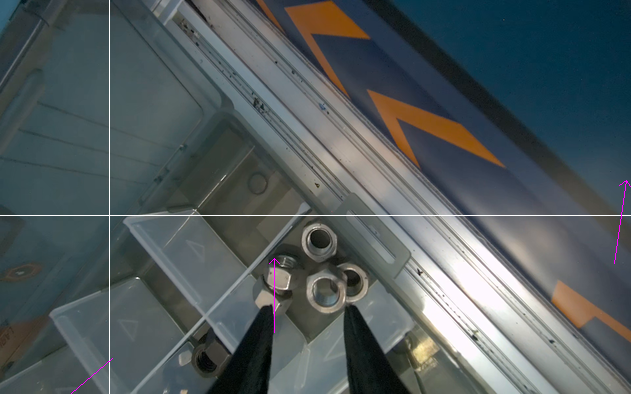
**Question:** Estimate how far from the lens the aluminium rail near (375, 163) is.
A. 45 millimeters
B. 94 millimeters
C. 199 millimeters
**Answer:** C

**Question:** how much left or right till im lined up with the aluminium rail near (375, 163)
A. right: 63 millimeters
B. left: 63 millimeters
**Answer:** A

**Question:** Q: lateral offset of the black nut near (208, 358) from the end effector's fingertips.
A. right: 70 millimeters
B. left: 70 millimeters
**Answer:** B

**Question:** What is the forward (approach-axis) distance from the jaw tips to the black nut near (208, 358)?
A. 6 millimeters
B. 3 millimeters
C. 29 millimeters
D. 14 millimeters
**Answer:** C

